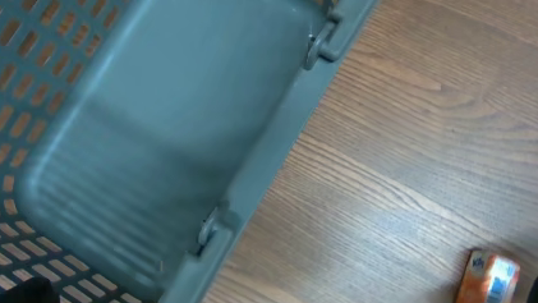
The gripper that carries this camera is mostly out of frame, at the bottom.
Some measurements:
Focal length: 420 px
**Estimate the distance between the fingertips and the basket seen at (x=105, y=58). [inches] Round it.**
18 inches

